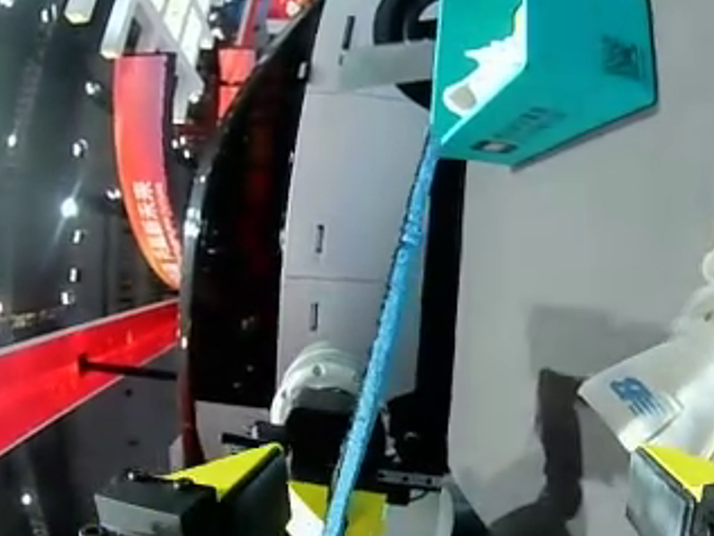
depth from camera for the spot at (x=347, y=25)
268.4 centimeters.

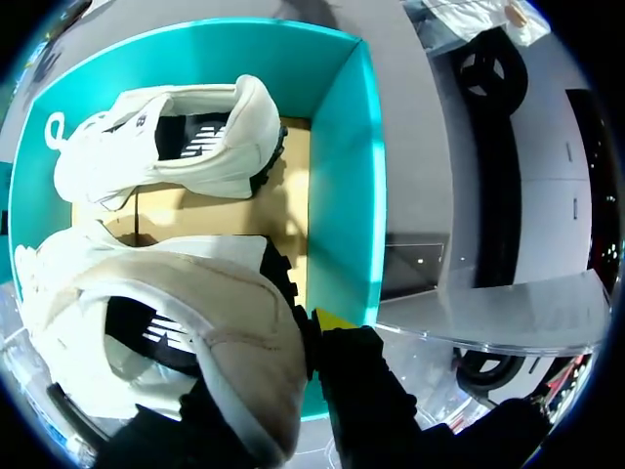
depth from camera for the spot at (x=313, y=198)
22.0 centimeters.

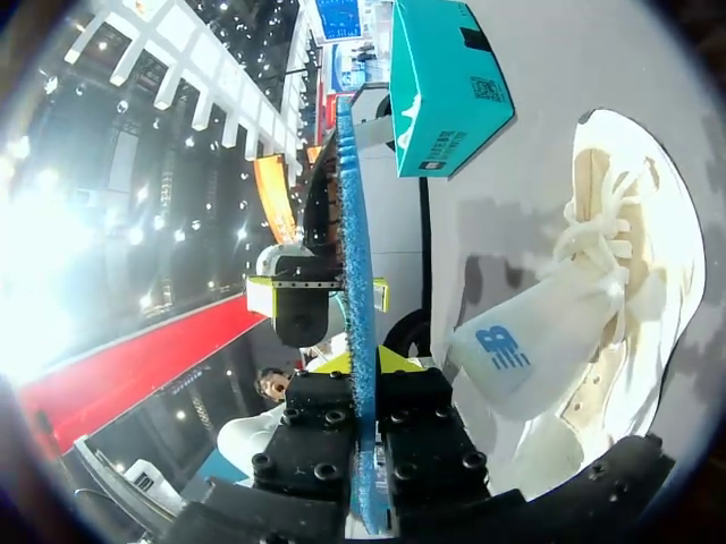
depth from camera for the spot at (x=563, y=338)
7.4 centimeters.

